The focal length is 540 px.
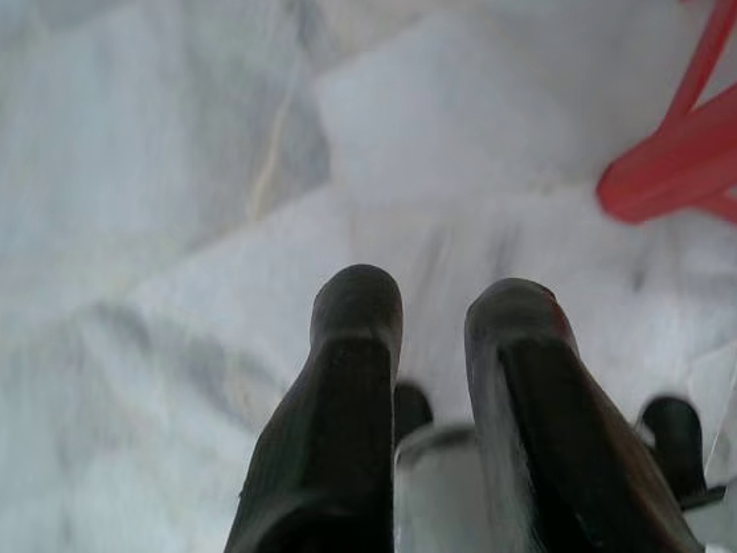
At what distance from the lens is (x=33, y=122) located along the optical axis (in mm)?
651

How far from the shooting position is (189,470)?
609 mm

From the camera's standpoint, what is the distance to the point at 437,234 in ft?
2.029

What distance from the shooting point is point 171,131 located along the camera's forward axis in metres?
0.642

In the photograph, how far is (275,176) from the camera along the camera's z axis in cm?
63.2

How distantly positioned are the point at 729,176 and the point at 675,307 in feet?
0.673

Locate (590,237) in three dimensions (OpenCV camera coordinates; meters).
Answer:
(0.258, -0.046, 0.613)

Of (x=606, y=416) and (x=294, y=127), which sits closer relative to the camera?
(x=606, y=416)

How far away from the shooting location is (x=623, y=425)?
6.2 cm

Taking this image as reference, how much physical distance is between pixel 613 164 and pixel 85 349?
2.096 ft

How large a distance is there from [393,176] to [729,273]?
410 millimetres

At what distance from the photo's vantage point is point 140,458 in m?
0.613

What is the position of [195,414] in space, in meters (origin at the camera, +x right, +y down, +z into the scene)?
(-0.196, 0.156, 0.613)

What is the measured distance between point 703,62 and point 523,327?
0.568 m

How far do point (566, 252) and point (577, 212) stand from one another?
0.160 feet

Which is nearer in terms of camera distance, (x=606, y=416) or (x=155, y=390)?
(x=606, y=416)

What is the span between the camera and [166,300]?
62.5cm

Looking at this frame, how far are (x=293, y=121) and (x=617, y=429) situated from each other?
0.624 meters

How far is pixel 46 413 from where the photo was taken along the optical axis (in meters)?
0.621

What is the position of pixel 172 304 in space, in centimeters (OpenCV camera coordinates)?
(-22.4, 3.2, 62.4)
